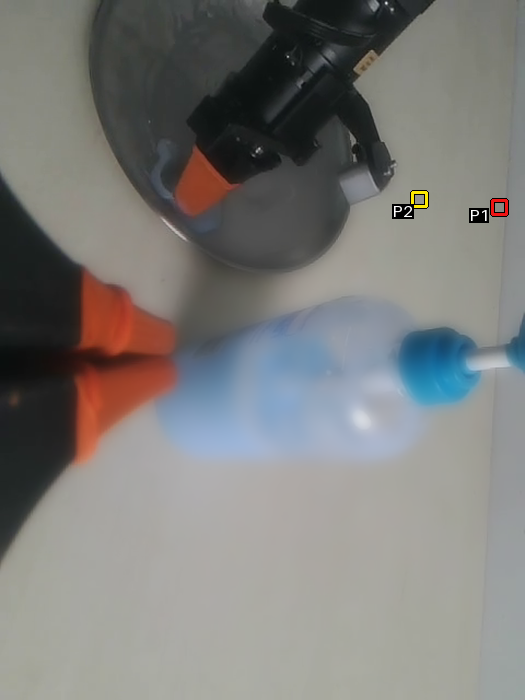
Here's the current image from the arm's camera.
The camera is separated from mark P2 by 627 millimetres.
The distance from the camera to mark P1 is 743 millimetres.
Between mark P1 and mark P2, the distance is 181 millimetres.
